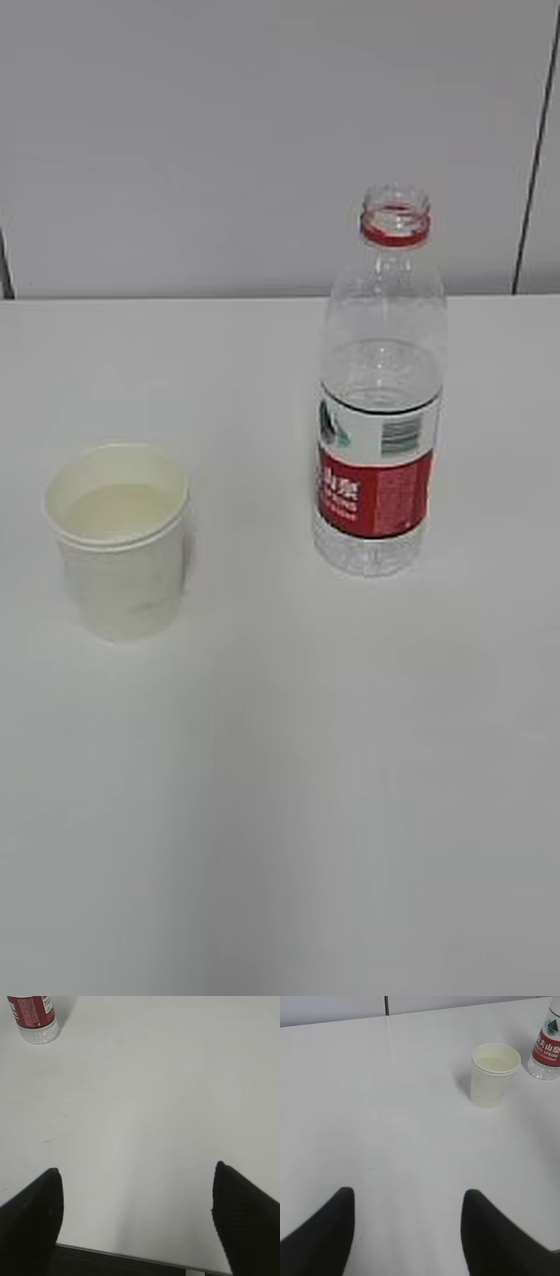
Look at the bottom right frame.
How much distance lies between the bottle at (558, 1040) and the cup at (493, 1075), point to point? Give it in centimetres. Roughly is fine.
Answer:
14cm
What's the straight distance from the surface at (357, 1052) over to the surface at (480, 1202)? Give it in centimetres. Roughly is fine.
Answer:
52cm
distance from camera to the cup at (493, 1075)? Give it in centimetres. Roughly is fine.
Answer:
41cm
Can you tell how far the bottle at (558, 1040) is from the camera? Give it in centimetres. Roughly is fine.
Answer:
46cm
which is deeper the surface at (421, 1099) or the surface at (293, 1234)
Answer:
The surface at (421, 1099)
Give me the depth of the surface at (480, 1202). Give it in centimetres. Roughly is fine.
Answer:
11cm
